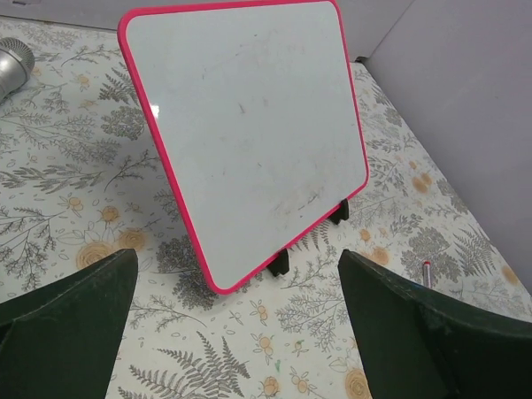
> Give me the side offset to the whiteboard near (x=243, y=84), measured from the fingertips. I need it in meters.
Right: 0.002 metres
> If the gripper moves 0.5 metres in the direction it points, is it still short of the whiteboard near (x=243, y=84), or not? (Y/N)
N
